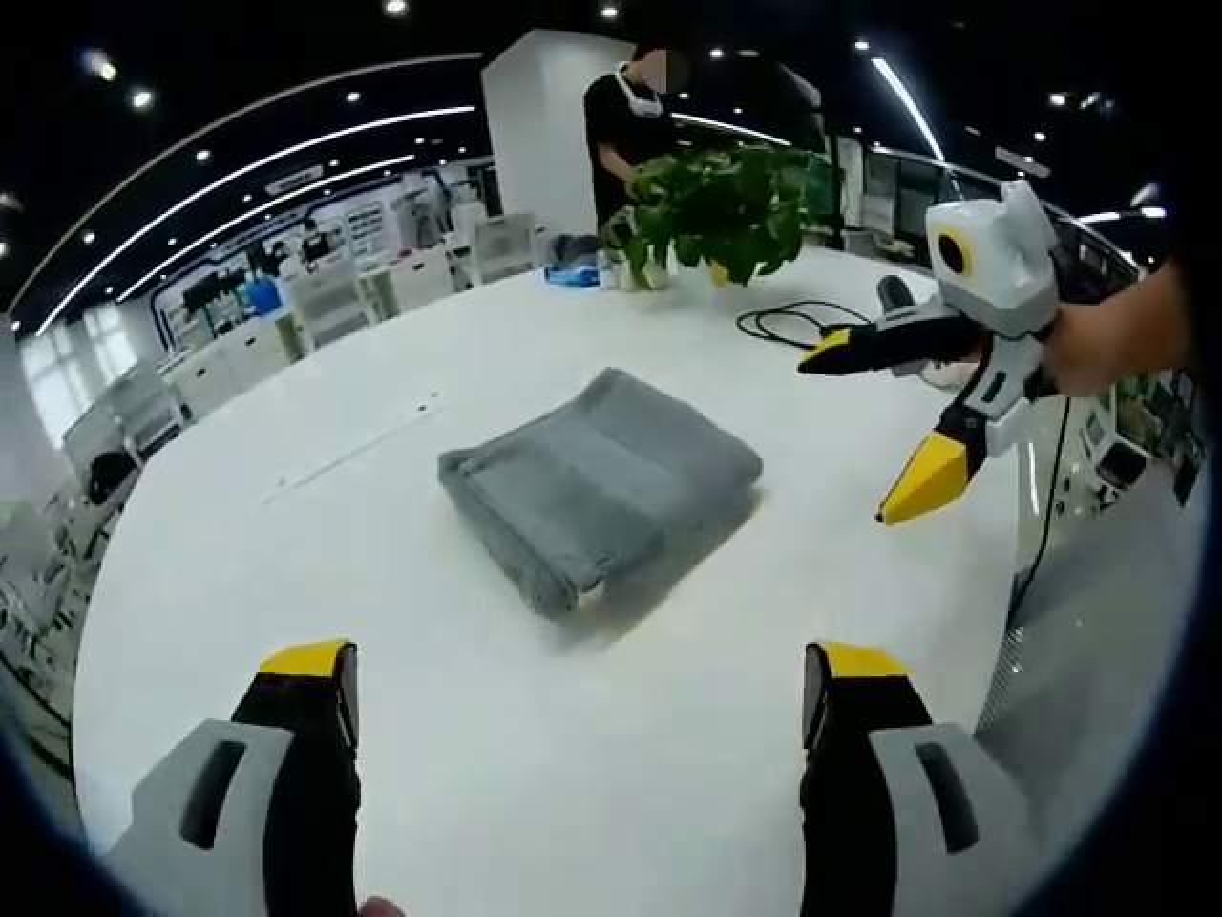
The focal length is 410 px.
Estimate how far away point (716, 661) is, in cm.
20.0
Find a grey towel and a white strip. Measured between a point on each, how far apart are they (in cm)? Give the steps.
Grey towel: at (608, 486), depth ~ 26.6 cm
White strip: at (409, 157), depth ~ 398.5 cm
Offset in the image plane ~ 506.6 cm
Depth offset = 398.5 - 26.6 = 371.9 cm
Total distance = sqrt(offset in the image plane**2 + depth offset**2) = sqrt(506.6**2 + 371.9**2) = 628.5 cm
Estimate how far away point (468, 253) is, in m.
2.439
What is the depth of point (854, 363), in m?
0.235
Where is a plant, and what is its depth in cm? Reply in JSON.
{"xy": [732, 209], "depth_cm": 53.1}
